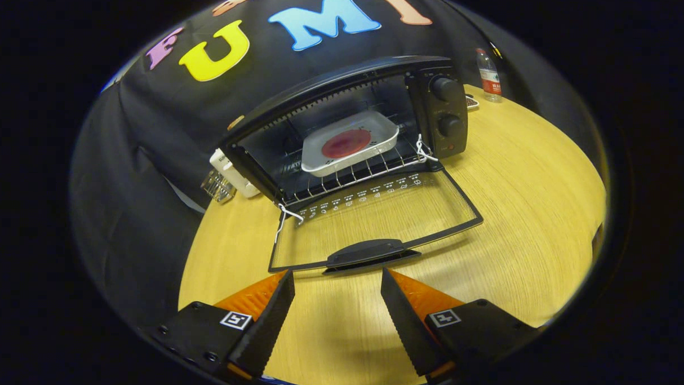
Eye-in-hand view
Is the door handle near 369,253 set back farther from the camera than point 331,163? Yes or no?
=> no
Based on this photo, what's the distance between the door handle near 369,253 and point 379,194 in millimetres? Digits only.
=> 112
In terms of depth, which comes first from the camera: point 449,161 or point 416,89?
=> point 416,89
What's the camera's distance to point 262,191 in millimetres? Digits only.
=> 271
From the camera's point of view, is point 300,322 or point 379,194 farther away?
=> point 379,194
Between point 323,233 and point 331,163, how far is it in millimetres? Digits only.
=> 112
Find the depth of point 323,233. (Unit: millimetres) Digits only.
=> 252
